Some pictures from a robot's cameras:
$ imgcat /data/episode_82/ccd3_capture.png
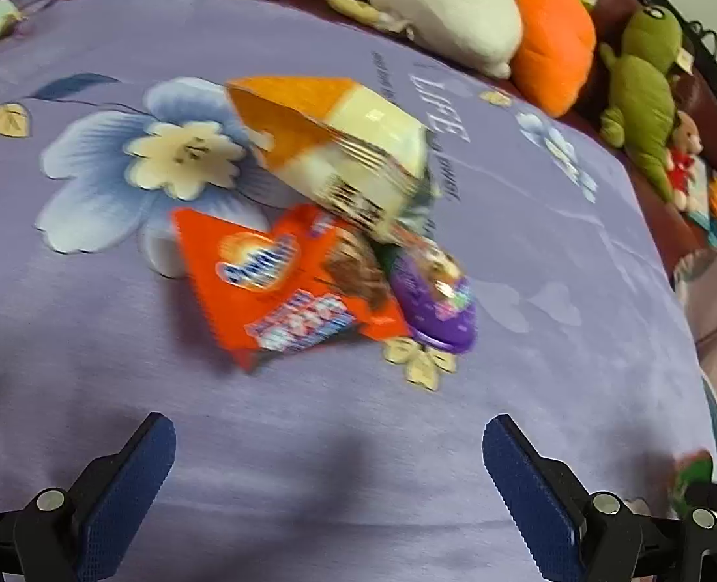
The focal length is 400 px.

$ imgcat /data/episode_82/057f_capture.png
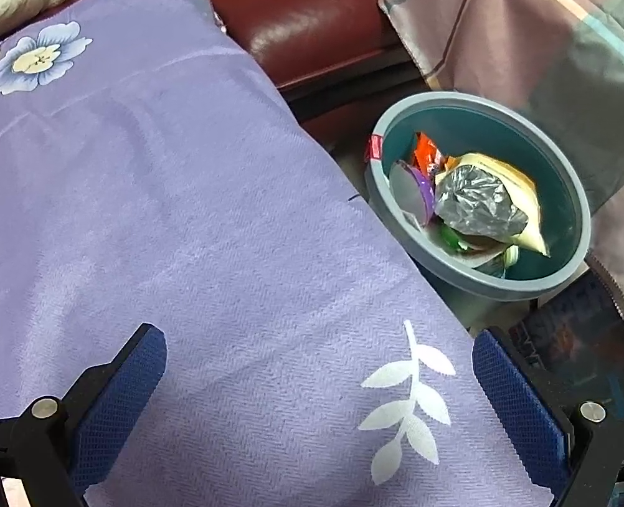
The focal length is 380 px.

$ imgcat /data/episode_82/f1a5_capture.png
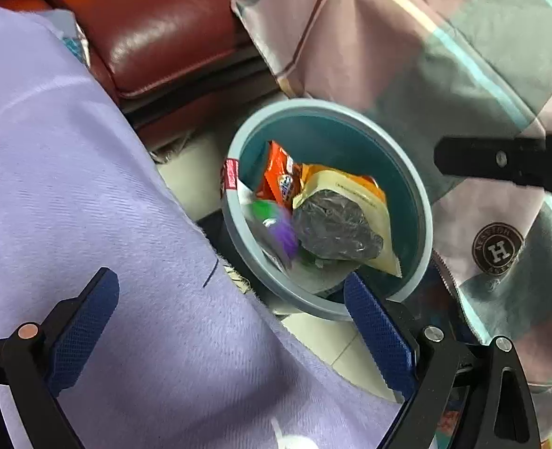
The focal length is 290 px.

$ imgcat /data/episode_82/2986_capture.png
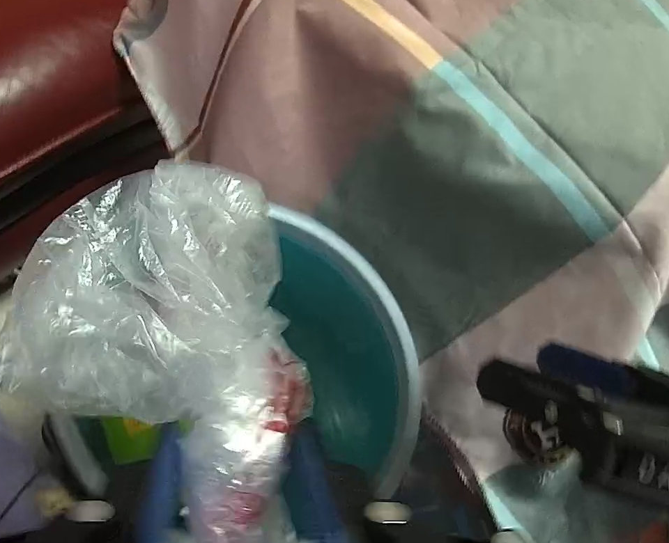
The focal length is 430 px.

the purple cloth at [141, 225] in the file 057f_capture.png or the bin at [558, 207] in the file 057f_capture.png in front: The purple cloth.
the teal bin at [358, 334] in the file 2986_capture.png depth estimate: 32.4cm.
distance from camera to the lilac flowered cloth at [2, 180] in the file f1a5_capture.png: 11.4cm.
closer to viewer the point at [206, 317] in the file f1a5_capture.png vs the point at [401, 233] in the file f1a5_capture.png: The point at [206, 317] in the file f1a5_capture.png.
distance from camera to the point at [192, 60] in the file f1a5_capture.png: 39.1cm.
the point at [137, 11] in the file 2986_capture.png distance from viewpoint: 36.5cm.
